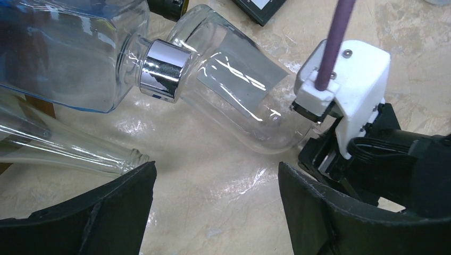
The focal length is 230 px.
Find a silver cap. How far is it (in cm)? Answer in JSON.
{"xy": [166, 58], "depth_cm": 12.5}
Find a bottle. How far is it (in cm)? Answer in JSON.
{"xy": [41, 142], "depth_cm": 18.3}
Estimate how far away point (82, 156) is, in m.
0.191
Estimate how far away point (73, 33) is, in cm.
10.9
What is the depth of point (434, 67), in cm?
34.2
